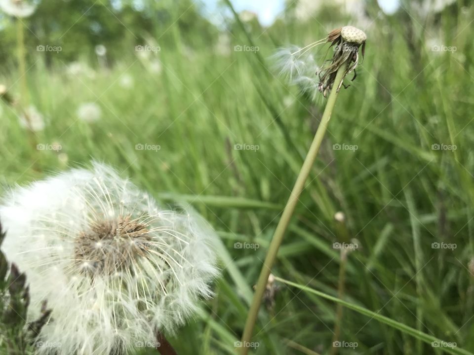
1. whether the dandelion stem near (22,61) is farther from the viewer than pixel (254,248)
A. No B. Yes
B. Yes
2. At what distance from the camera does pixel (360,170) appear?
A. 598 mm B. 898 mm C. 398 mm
A. 598 mm
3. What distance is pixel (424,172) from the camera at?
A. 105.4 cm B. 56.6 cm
B. 56.6 cm
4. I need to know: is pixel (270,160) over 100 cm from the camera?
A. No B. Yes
A. No
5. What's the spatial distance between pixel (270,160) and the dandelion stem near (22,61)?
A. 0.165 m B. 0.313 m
B. 0.313 m
